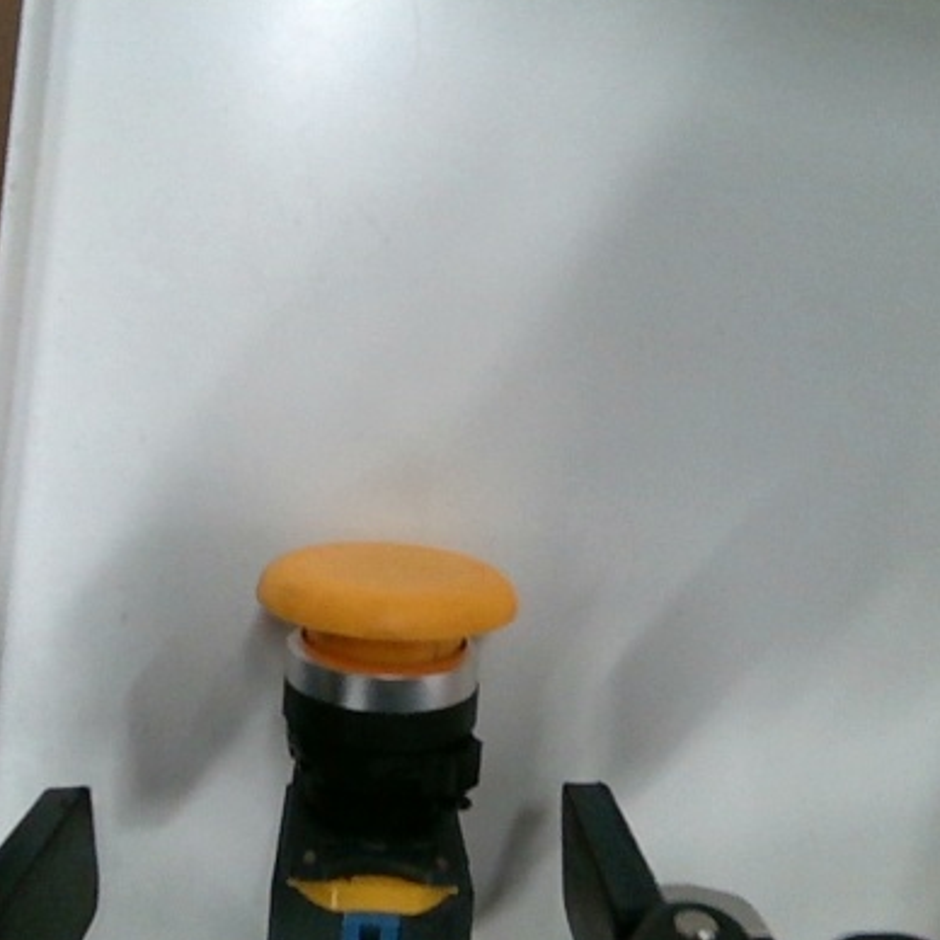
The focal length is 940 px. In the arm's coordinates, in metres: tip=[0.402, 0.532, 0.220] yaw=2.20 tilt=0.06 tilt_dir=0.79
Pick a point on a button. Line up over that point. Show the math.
Button: at (383, 723)
Going straight down, the gripper lands at: (326, 812)
Offset right in the picture ≈ 0.010 m
Offset up in the picture ≈ 0.026 m
Picture right, in the arm's axes = (cos(yaw), sin(yaw)) = (cos(2.20), sin(2.20)) = (-0.589, 0.808)
Picture up, in the arm's axes = (-sin(yaw), cos(yaw)) = (-0.808, -0.589)
Move = offset right × picture right + offset up × picture up = 0.010 × (-0.589, 0.808) + 0.026 × (-0.808, -0.589) = (-0.027, -0.007) m
Target = tip + move = (0.402, 0.532) + (-0.027, -0.007) = (0.375, 0.525) m
Length of the move = √((-0.027)² + (-0.007)²) = 0.028 m
Lined up before the move (within 0.02 m)? 0.028 ≥ 0.02, so no
